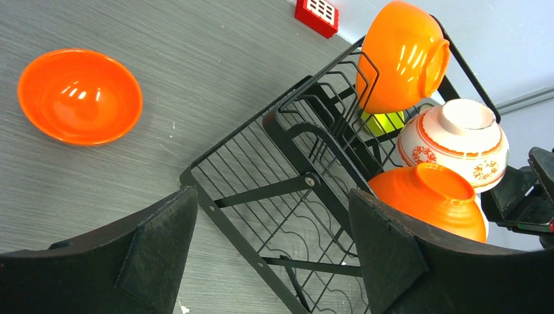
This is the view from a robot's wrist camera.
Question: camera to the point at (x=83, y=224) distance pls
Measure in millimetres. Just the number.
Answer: 321

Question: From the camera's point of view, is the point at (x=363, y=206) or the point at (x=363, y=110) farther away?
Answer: point at (x=363, y=110)

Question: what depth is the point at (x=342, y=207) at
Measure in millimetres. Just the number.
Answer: 202

